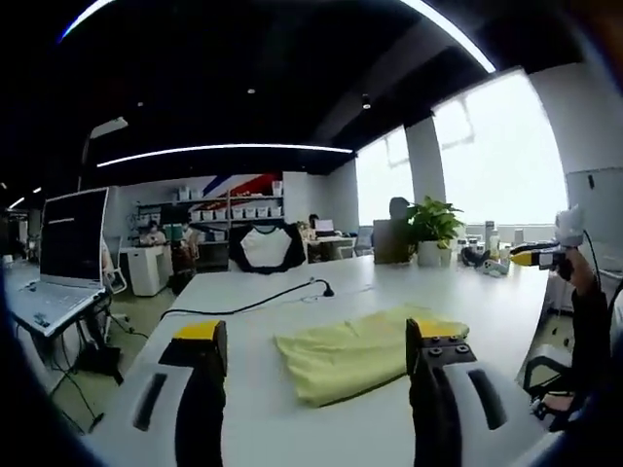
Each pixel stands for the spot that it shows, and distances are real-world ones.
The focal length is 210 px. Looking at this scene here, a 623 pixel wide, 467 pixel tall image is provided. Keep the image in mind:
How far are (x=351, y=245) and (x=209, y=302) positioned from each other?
2.971 meters

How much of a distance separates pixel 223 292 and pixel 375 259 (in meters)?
0.823

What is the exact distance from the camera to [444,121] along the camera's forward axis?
2.211 m

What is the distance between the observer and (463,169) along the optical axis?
209.2 cm

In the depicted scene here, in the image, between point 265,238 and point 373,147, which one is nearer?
point 265,238

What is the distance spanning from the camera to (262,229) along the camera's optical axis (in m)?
1.282

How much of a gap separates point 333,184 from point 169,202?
15.064 ft

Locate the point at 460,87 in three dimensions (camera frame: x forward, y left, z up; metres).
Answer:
(1.666, -1.859, 1.893)

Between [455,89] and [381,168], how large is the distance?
87.17 inches

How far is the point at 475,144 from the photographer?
1.835 meters

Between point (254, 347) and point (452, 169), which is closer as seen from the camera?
point (254, 347)

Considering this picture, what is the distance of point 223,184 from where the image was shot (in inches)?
195.87

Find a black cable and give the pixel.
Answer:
(256, 302)

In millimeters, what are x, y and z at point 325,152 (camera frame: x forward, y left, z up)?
(4897, -161, 2002)

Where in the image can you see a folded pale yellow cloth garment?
(365, 348)

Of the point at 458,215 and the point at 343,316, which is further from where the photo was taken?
the point at 458,215

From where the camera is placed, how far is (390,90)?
225.2 cm

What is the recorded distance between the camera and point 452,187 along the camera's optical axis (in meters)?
2.310

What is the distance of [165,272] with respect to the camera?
9.748 feet

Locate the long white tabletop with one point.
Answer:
[292, 428]
